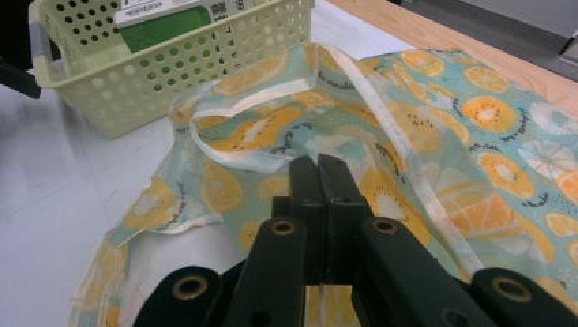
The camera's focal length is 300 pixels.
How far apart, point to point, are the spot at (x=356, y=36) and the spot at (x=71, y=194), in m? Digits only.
0.385
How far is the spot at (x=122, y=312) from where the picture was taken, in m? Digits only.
0.215
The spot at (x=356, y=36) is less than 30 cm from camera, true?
nope
